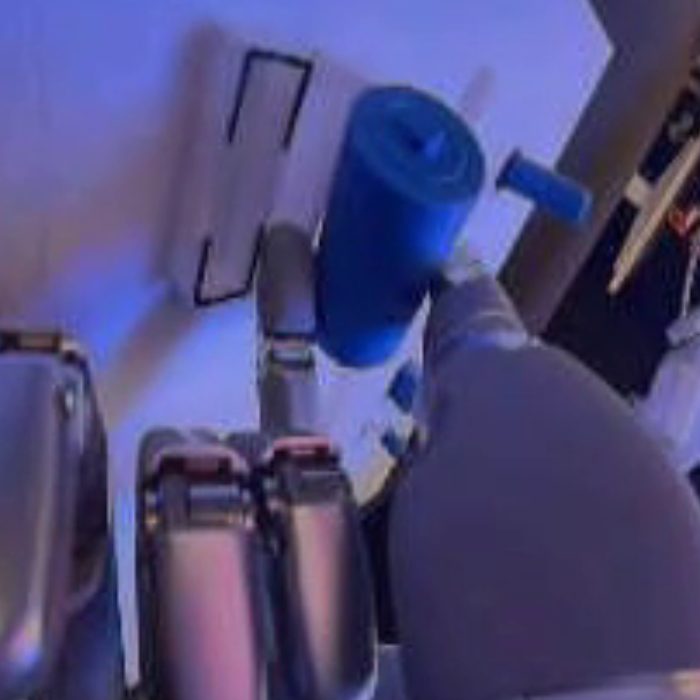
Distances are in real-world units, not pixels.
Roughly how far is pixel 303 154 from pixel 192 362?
67 millimetres

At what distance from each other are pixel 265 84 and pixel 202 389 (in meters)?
0.092

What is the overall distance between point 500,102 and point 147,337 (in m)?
0.169

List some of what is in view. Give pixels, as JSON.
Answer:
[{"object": "blue cylinder", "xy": [396, 209]}]

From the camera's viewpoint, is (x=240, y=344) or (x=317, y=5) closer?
(x=317, y=5)

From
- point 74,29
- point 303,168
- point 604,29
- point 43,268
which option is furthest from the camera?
point 604,29

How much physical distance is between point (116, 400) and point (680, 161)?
1.750 metres

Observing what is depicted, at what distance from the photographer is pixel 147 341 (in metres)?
0.128

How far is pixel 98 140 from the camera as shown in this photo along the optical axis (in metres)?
0.087

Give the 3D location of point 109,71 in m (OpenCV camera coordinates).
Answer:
(-0.048, -0.045, 0.081)

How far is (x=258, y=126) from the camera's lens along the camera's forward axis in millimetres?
102

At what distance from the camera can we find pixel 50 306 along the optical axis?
0.320ft

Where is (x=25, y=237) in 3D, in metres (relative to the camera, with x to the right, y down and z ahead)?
(-0.069, -0.020, 0.085)

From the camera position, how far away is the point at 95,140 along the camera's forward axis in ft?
0.284

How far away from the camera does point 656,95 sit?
426mm

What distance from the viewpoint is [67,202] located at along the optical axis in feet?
0.292

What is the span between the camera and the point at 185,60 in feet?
0.301

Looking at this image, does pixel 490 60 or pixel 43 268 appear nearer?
pixel 43 268
